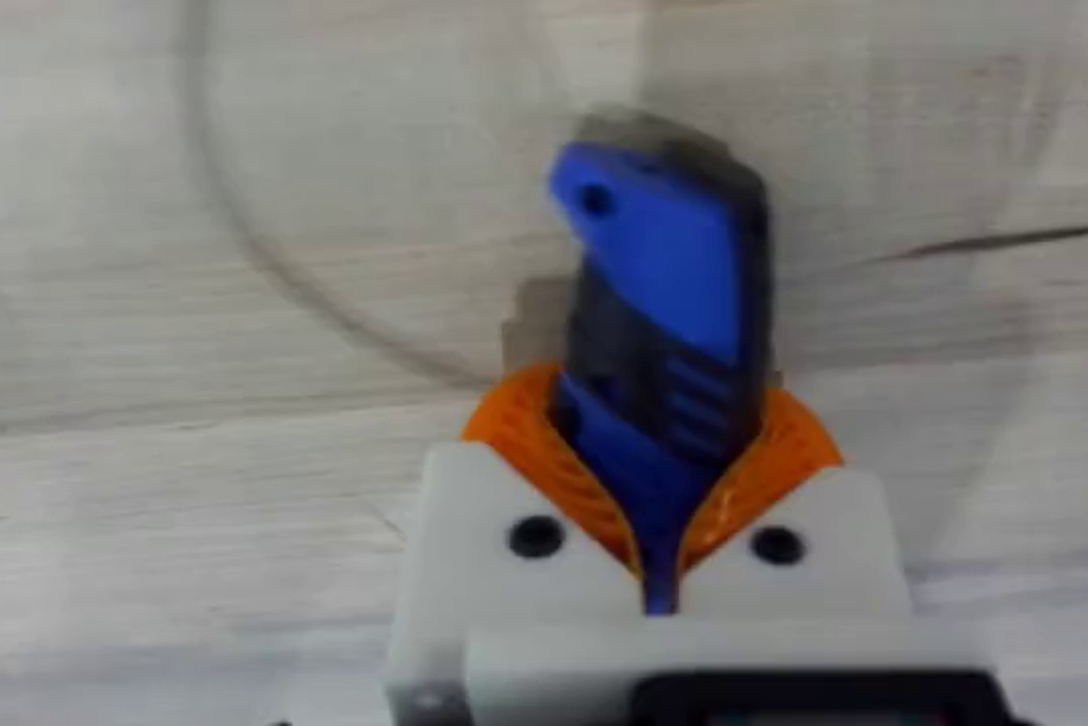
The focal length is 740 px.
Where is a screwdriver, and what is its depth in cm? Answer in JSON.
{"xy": [661, 285], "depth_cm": 16.9}
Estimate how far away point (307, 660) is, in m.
0.258
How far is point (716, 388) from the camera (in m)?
0.171
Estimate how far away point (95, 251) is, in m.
0.177
